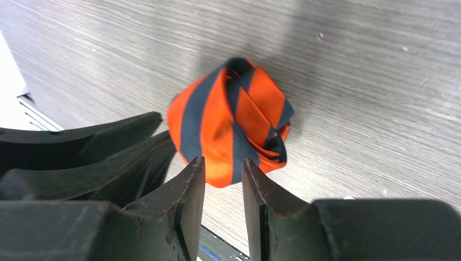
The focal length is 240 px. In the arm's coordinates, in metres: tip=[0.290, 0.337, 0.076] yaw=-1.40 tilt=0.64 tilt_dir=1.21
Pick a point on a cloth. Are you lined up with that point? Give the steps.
Cloth: pixel (229, 114)
Going straight down, the gripper lands at: (229, 155)
Offset right in the picture ≈ -0.001 m
Offset up in the picture ≈ 0.030 m
Picture right, in the arm's axes = (cos(yaw), sin(yaw)) = (cos(-1.40), sin(-1.40)) = (0.170, -0.985)
Picture up, in the arm's axes = (-sin(yaw), cos(yaw)) = (0.985, 0.170)
Move = offset right × picture right + offset up × picture up = -0.001 × (0.170, -0.985) + 0.030 × (0.985, 0.170) = (0.029, 0.006) m
Target = tip + move = (0.290, 0.337) + (0.029, 0.006) = (0.319, 0.343) m
Distance to move = √(0.029² + 0.006²) = 0.030 m
Lined up (within 0.02 m)? 0.030 ≥ 0.02, so no
